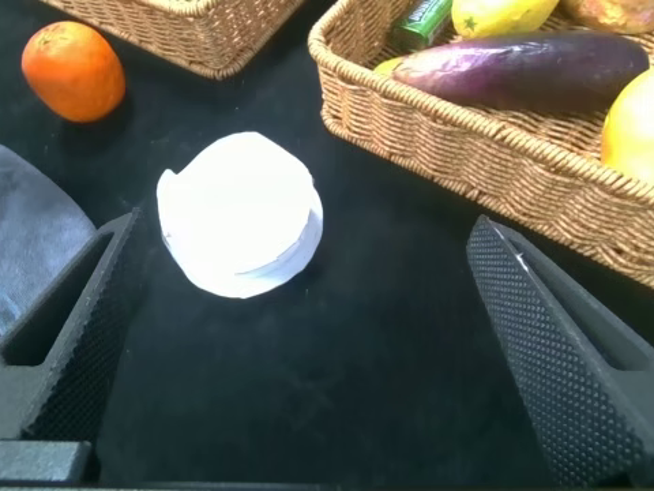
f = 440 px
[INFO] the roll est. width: 9.9 centimeters
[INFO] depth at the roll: 27.2 centimeters
